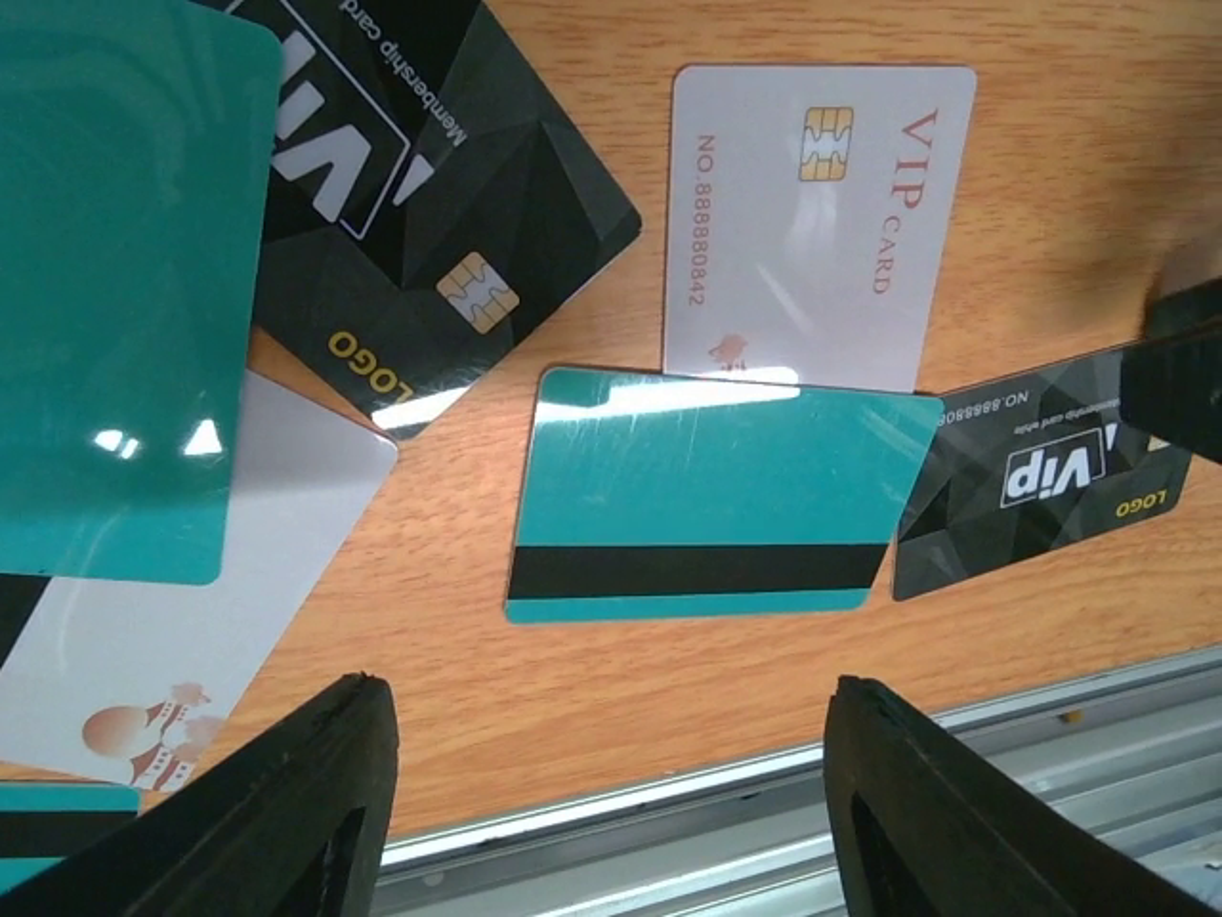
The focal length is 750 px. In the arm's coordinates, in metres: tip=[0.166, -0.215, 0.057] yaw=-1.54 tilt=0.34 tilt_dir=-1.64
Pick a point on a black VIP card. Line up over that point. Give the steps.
Black VIP card: at (443, 205)
Going straight down, the gripper lands at: (522, 519)
Offset right in the picture ≈ -0.008 m
Offset up in the picture ≈ 0.055 m
Picture right, in the arm's axes = (cos(yaw), sin(yaw)) = (cos(-1.54), sin(-1.54)) = (0.031, -1.000)
Picture up, in the arm's axes = (-sin(yaw), cos(yaw)) = (1.000, 0.031)
Move = offset right × picture right + offset up × picture up = -0.008 × (0.031, -1.000) + 0.055 × (1.000, 0.031) = (0.055, 0.010) m
Target = tip + move = (0.166, -0.215) + (0.055, 0.010) = (0.221, -0.205) m
Distance to move = √(0.055² + 0.010²) = 0.056 m
Lined up before the move (within 0.02 m)? 0.056 ≥ 0.02, so no
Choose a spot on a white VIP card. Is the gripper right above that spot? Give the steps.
White VIP card: at (812, 172)
Going straight down, the gripper lands at: (522, 519)
Offset right in the picture ≈ 0.052 m
Offset up in the picture ≈ 0.057 m
Picture right, in the arm's axes = (cos(yaw), sin(yaw)) = (cos(-1.54), sin(-1.54)) = (0.031, -1.000)
Picture up, in the arm's axes = (-sin(yaw), cos(yaw)) = (1.000, 0.031)
Move = offset right × picture right + offset up × picture up = 0.052 × (0.031, -1.000) + 0.057 × (1.000, 0.031) = (0.059, -0.050) m
Target = tip + move = (0.166, -0.215) + (0.059, -0.050) = (0.225, -0.265) m
Distance to move = √(0.059² + (-0.050)²) = 0.077 m
Lined up (within 0.02 m)? 0.077 ≥ 0.02, so no
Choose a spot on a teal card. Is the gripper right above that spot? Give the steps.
Teal card: at (138, 104)
Going straight down, the gripper lands at: (522, 519)
Offset right in the picture ≈ -0.045 m
Offset up in the picture ≈ 0.069 m
Picture right, in the arm's axes = (cos(yaw), sin(yaw)) = (cos(-1.54), sin(-1.54)) = (0.031, -1.000)
Picture up, in the arm's axes = (-sin(yaw), cos(yaw)) = (1.000, 0.031)
Move = offset right × picture right + offset up × picture up = -0.045 × (0.031, -1.000) + 0.069 × (1.000, 0.031) = (0.068, 0.047) m
Target = tip + move = (0.166, -0.215) + (0.068, 0.047) = (0.234, -0.168) m
Distance to move = √(0.068² + 0.047²) = 0.083 m
Lined up (within 0.02 m)? 0.083 ≥ 0.02, so no
